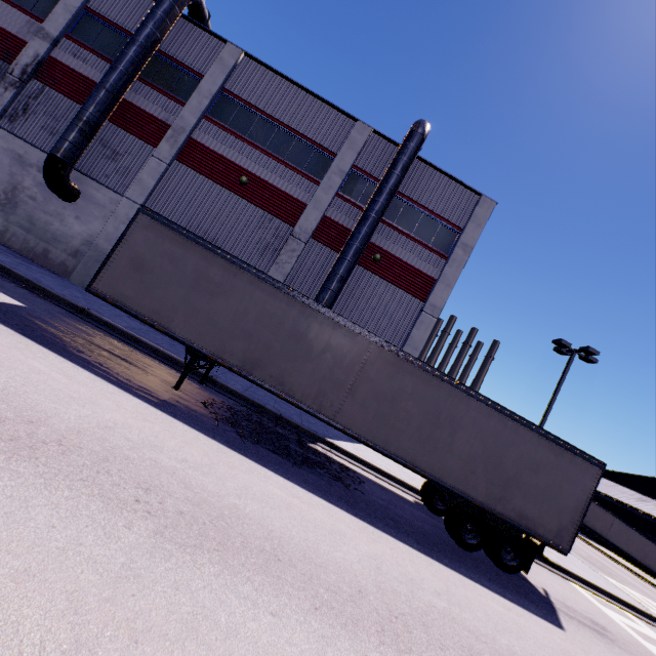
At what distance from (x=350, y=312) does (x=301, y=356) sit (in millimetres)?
8418

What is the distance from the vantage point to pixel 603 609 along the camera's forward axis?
1084 centimetres

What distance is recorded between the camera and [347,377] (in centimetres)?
924

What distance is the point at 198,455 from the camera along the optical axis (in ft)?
19.6

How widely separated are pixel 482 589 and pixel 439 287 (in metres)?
13.4

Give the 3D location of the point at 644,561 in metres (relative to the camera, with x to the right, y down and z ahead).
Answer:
(34.92, 25.75, 36.22)

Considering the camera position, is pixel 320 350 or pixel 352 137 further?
pixel 352 137

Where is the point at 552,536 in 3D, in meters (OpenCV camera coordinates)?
(6.32, 5.86, 9.22)

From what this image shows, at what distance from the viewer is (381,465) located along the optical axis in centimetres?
1283

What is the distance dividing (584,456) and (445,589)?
20.9 feet

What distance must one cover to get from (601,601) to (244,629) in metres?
15.4

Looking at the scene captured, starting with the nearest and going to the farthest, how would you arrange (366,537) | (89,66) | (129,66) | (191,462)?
(191,462) < (366,537) < (129,66) < (89,66)

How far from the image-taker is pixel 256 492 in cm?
580

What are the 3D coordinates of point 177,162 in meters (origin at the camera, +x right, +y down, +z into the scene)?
(-7.75, -8.55, 16.94)

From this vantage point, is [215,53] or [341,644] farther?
[215,53]

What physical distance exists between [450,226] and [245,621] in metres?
18.8

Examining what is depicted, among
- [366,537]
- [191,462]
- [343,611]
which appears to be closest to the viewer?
[343,611]

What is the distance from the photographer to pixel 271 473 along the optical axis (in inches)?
276

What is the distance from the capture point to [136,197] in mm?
16391

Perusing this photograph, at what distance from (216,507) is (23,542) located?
7.62ft

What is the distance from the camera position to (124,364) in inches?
348

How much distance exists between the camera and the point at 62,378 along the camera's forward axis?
6.04 m

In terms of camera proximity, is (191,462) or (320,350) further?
(320,350)
